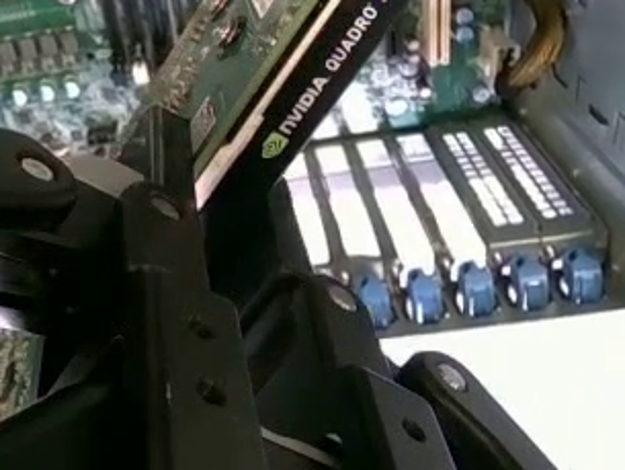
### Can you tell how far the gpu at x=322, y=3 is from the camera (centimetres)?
13.2

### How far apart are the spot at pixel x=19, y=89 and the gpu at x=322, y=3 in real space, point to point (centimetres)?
28.3

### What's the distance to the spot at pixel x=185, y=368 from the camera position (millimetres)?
82

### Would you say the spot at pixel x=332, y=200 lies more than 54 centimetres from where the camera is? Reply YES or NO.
NO.

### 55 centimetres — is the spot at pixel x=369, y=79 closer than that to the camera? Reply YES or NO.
YES.

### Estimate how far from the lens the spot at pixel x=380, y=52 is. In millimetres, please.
397

